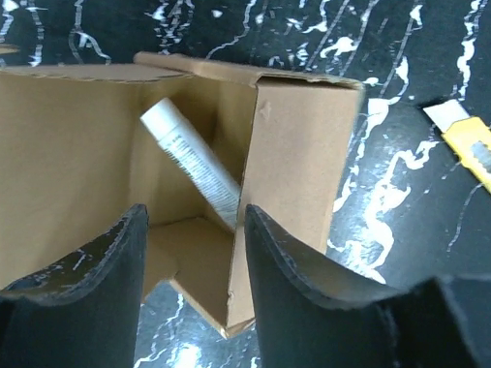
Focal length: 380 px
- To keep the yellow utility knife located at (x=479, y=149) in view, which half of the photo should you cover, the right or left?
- Left
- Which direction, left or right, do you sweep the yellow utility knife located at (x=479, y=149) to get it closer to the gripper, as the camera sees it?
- Left
